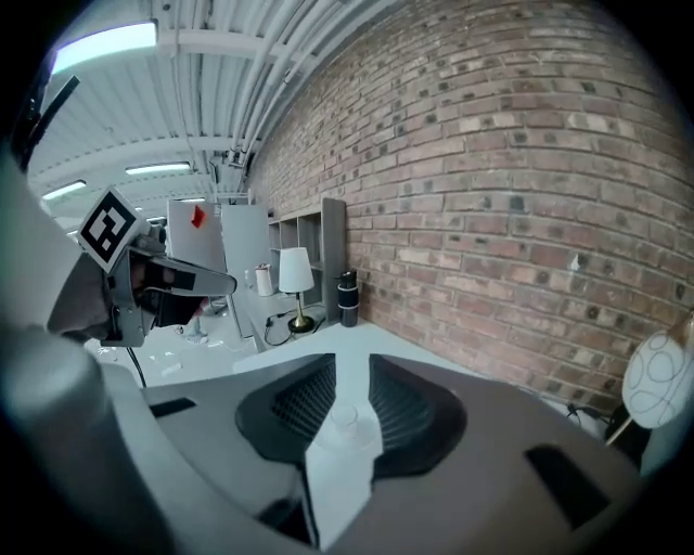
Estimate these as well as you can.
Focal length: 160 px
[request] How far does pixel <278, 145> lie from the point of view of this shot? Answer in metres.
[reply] ~1.332 m.
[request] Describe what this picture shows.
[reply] A wide-angle view past a gripper's two dark-padded fingers shows a white tabletop beside a brick wall, with a lamp, a dark bottle and shelves further back and another gripper-like device on the left.
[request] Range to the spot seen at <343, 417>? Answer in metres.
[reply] ~0.303 m.
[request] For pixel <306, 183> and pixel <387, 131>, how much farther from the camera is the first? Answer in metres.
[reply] ~0.510 m.
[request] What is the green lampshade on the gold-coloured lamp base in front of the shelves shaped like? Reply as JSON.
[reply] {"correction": "The lampshade is white, not green.", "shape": "a slightly tapered cylinder"}
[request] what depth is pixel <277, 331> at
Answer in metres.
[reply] ~0.719 m.
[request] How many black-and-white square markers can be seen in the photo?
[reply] There is one black-and-white square marker.
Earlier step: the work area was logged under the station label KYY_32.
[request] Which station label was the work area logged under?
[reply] Station label KYY_32.
